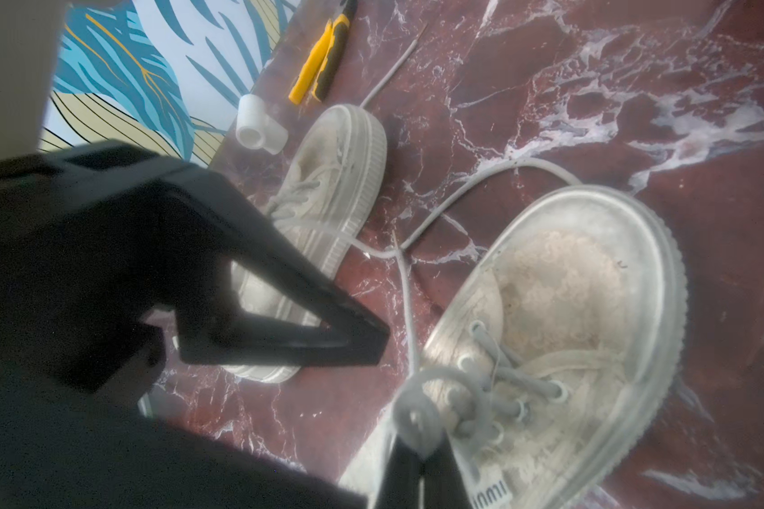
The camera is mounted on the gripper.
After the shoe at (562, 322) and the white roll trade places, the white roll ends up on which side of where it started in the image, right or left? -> right
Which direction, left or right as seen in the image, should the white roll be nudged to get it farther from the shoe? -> left
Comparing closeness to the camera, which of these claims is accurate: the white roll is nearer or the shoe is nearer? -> the shoe is nearer
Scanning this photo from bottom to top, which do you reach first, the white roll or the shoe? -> the shoe
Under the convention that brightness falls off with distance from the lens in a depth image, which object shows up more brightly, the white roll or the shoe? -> the shoe
